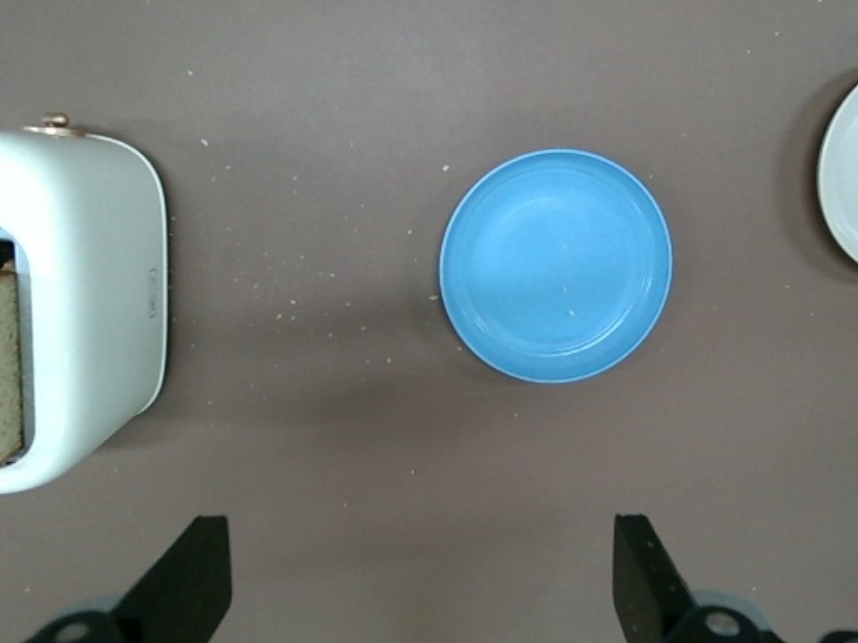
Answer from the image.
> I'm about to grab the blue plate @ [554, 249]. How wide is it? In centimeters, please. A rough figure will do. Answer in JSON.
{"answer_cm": 20}
